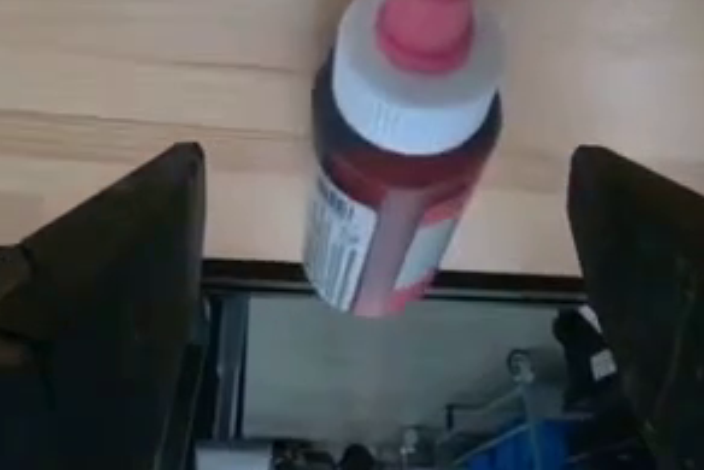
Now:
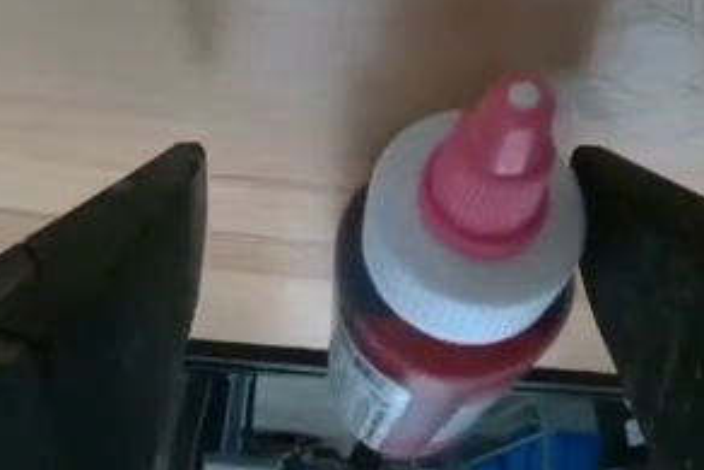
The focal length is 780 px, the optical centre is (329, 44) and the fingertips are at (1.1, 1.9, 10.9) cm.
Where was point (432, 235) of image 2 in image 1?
[388, 57]
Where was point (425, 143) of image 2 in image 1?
out of view
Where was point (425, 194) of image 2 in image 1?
[380, 28]
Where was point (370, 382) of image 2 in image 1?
[341, 217]
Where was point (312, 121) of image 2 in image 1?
[282, 1]
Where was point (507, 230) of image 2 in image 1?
[445, 44]
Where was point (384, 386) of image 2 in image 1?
[353, 215]
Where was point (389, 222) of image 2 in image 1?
[355, 52]
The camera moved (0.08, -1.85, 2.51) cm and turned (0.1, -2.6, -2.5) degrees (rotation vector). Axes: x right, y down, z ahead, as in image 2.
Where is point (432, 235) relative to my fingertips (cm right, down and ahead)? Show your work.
Same point in image 1: (388, 57)
Lens distortion: small
Corrected for the turn = (388, 57) rotated by (-0.1, 2.6, 2.5) degrees = (423, 62)
Shift in y = 62 − 235 = -173 px
Pixels from centre = 62 − 44 = 18 px
Depth = (focal length × move down − pixels from centre × move ahead) ÷ shift = (780 × (-1.85) − 18 × 2.51) ÷ (-173) = (-1443 − 45.18) ÷ (-173) = -1488.18 ÷ (-173) = 8.6 cm
Right of the camera = (x − centre x) × depth ÷ focal length = (432 − 329) × 8.6 ÷ 780 = 1.1 cm
Down from the camera = (y − centre y) × depth ÷ focal length = (235 − 44) × 8.6 ÷ 780 = 2.1 cm
From the fingertips = (right, down, depth) − fingertips = (1.1, 2.1, 8.6) − (1.1, 1.9, 10.9) = (0.0, 0.2, -2.3) cm
Would the fingertips close on that exact spot? yes
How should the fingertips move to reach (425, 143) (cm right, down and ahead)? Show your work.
Same point in image 1: out of view, so can't triangulate
Depth ≈ 9.8 cm
Right of the camera = (x − centre x) × depth ÷ focal length = (425 − 329) × 9.8 ÷ 780 = 1.2 cm
Down from the camera = (y − centre y) × depth ÷ focal length = (143 − 44) × 9.8 ÷ 780 = 1.2 cm
From the fingertips = (right, down, depth) − fingertips = (1.2, 1.2, 9.8) − (1.1, 1.9, 10.9) = (0.1, -0.7, -1.1) cm
Would the fingertips close on that exact spot? yes
